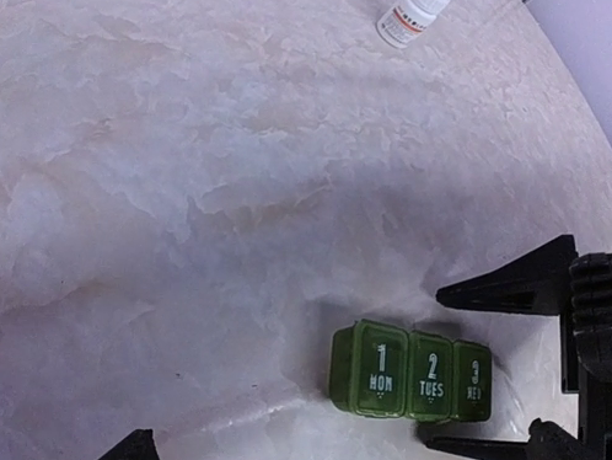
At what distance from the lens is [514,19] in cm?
53.9

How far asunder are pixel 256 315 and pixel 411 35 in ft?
0.821

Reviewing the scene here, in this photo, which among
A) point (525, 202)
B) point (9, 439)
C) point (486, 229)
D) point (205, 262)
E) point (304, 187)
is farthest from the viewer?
point (525, 202)

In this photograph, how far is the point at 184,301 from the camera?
0.173 m

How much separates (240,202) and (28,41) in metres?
0.144

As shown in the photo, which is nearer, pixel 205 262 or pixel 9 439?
pixel 9 439

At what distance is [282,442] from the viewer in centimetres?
16.7

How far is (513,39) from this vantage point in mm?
490

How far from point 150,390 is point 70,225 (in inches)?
2.89

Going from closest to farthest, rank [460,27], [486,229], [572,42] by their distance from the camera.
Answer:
1. [486,229]
2. [460,27]
3. [572,42]

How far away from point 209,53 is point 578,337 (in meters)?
0.227

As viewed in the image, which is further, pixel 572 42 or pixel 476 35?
pixel 572 42

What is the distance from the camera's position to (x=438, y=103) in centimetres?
32.2

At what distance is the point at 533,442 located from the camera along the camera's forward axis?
0.282 feet

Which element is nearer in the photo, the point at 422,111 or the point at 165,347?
the point at 165,347

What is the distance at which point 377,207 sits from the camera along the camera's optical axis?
0.806 ft

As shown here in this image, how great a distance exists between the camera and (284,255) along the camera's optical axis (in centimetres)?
20.5

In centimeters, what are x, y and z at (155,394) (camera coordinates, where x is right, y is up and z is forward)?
(-5.9, -6.2, 15.3)

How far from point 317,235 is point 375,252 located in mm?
36

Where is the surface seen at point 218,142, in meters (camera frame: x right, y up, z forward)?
(-0.044, 0.044, 0.212)

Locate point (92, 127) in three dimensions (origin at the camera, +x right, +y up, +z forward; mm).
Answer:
(-99, 47, 181)

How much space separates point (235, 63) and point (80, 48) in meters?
0.089

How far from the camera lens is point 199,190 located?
0.646 ft
